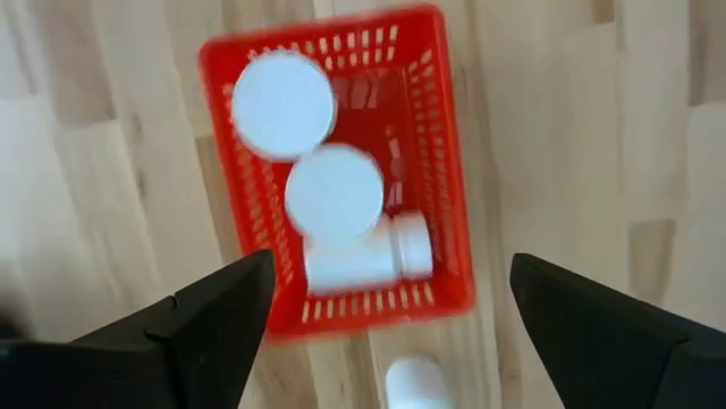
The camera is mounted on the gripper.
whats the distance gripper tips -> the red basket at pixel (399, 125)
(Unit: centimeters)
13.7 centimeters.
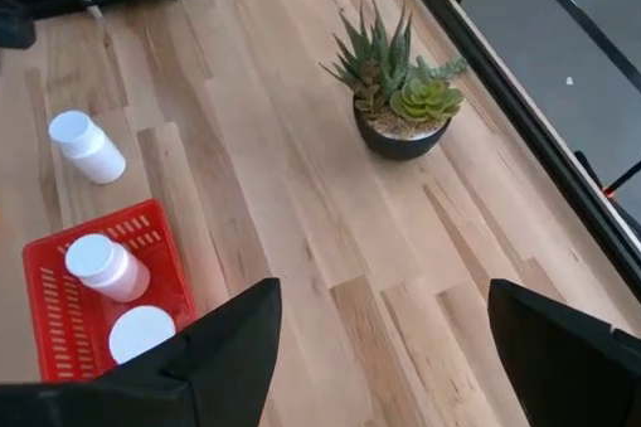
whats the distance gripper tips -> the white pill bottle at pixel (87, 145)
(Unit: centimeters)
37.9 centimeters.
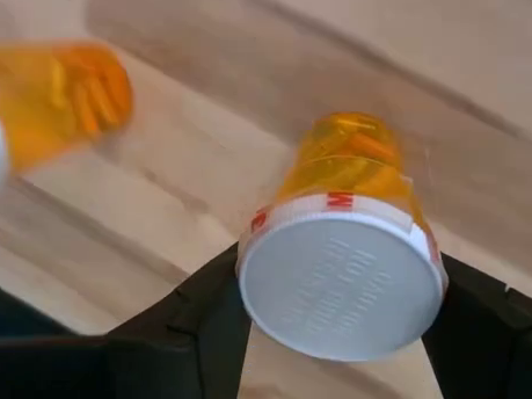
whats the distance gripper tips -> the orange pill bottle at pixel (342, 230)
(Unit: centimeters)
3.8 centimeters.
